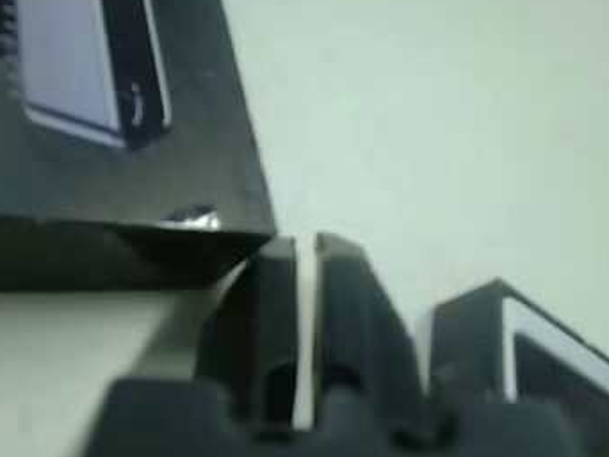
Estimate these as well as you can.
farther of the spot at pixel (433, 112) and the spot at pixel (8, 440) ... The spot at pixel (433, 112).
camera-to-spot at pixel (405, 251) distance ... 15.2 cm.
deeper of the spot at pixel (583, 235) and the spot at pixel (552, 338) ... The spot at pixel (583, 235).
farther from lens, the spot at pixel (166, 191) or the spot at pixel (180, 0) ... The spot at pixel (180, 0).
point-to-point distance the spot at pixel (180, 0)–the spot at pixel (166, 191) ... 4.3 cm.
